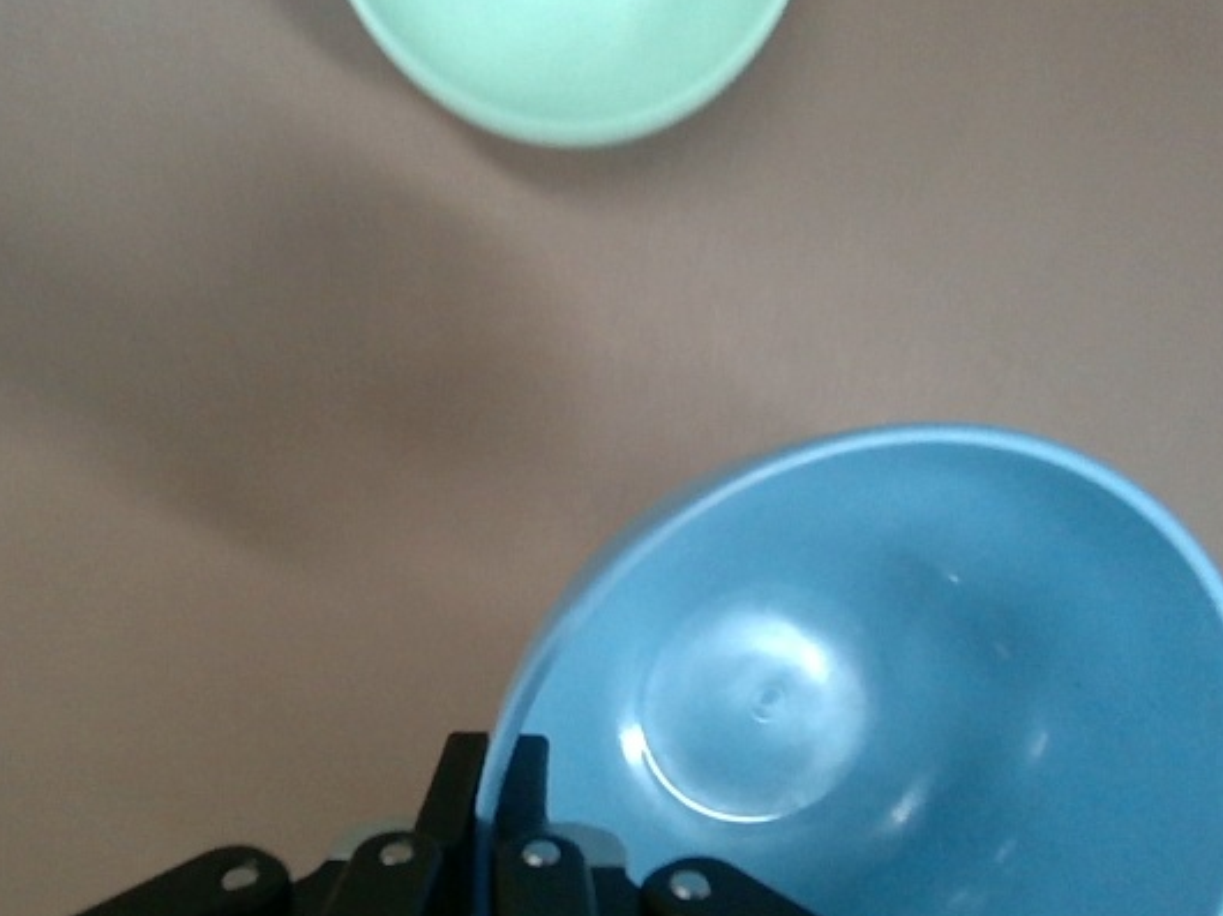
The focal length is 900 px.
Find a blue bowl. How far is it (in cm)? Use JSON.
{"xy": [928, 677], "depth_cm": 18.9}
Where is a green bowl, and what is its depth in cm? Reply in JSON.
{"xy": [559, 31], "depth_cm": 27.2}
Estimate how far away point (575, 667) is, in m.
0.18
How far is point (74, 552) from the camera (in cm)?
31.5
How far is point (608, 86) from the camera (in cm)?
26.1
